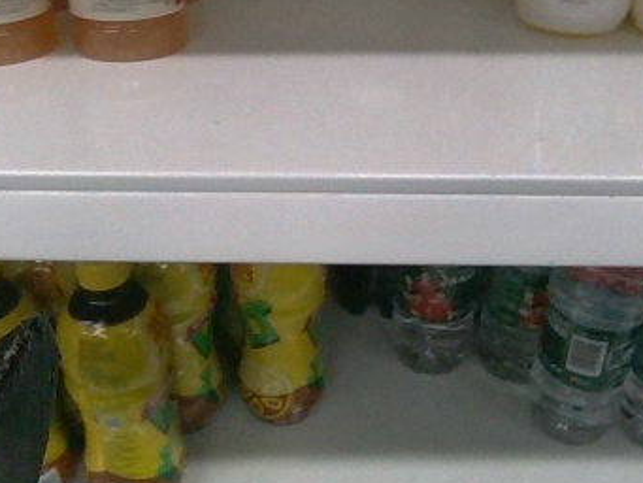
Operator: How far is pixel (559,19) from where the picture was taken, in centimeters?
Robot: Roughly 43.1 cm from the viewpoint.
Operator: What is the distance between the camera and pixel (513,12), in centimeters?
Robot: Roughly 48.2 cm.
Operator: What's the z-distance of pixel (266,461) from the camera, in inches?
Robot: Roughly 22.5 in.
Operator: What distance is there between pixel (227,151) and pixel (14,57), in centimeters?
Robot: They're about 15.9 cm apart.
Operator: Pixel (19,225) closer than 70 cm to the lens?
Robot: Yes
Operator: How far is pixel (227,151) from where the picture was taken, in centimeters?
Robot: Approximately 31.9 cm.
